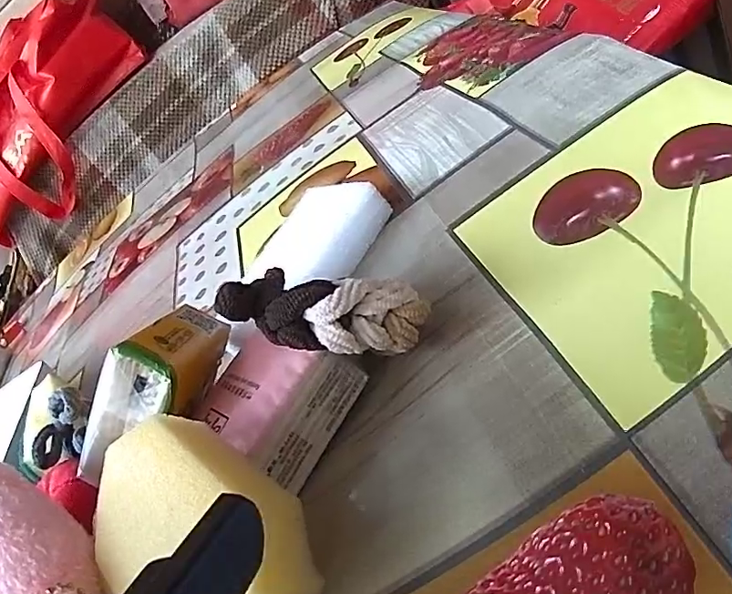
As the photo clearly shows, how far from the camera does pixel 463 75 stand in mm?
318

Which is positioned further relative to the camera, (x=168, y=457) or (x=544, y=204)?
(x=544, y=204)

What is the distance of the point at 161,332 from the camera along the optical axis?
0.178 meters

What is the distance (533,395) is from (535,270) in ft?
0.158

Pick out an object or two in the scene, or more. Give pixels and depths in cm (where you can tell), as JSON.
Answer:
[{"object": "pink box", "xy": [285, 391], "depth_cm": 16.4}, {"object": "yellow sponge", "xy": [184, 492], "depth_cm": 12.5}, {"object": "juice carton", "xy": [174, 344], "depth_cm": 17.4}, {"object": "pink plush ball", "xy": [2, 554]}, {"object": "brown-and-cream rope knot", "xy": [320, 310]}]

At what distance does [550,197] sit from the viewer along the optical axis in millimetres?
196

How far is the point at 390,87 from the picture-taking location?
1.235ft

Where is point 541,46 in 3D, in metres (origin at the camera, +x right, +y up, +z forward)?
(0.092, 0.144, 0.286)

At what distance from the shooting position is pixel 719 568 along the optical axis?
87 millimetres

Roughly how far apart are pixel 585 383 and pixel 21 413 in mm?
317

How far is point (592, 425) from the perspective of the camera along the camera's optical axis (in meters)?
0.126

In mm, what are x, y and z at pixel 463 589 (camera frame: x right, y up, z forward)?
(21, -69, 119)

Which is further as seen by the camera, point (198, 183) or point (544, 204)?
point (198, 183)

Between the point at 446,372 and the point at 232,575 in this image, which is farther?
the point at 446,372

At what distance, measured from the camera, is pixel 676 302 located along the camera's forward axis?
0.435 ft

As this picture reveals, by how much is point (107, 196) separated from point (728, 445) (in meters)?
0.864

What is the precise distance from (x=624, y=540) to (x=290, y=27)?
0.735 metres

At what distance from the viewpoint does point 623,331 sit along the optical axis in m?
0.138
